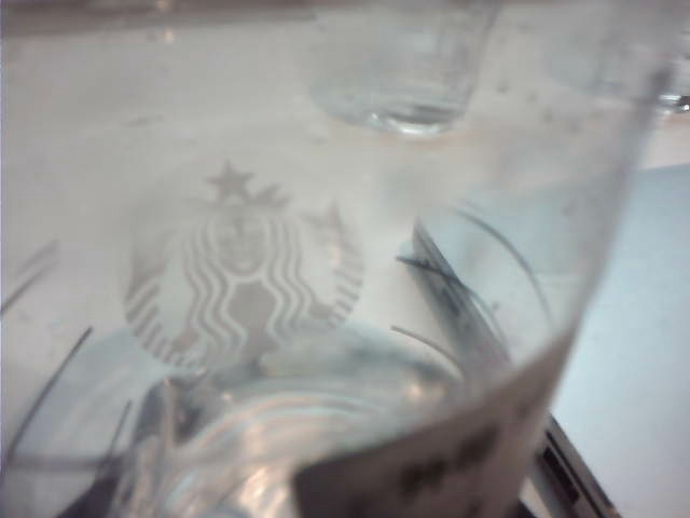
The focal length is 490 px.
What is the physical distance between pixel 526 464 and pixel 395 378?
47 millimetres

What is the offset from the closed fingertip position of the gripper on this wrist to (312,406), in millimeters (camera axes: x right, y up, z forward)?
(-4, -7, 54)

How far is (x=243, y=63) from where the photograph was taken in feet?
1.205

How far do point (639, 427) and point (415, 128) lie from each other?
22.1 centimetres

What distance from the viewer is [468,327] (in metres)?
0.182

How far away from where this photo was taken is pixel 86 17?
41.9cm

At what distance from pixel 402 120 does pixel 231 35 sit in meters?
0.191

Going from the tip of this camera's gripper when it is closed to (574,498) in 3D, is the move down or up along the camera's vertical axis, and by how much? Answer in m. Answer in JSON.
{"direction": "down", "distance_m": 0.019}

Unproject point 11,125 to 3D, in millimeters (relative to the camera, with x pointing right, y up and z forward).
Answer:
(-193, 76, 276)

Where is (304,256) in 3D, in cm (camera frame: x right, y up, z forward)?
(-2.1, 0.2, 21.0)

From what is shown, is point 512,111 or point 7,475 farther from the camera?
point 512,111

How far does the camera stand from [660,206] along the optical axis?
20.8cm

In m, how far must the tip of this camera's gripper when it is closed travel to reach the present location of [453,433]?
0.057

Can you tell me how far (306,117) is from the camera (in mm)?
308

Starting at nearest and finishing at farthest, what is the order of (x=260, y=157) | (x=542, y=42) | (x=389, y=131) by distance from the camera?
1. (x=260, y=157)
2. (x=389, y=131)
3. (x=542, y=42)

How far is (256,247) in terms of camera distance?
21.3cm

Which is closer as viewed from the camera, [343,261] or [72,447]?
[72,447]

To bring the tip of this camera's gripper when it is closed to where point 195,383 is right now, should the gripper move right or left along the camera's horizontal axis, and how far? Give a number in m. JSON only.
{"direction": "left", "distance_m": 0.042}

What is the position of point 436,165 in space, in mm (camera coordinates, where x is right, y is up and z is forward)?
(46, 53, 274)

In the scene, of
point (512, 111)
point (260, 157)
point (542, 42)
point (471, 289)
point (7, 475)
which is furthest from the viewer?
point (542, 42)

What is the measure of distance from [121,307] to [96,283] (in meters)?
0.018

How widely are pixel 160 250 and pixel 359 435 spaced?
0.121m

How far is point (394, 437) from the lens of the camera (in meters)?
0.135

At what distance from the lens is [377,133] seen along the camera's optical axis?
297 millimetres

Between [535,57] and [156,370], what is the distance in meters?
0.386

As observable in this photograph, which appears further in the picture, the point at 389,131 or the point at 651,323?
the point at 389,131

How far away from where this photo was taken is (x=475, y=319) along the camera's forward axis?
0.185 metres
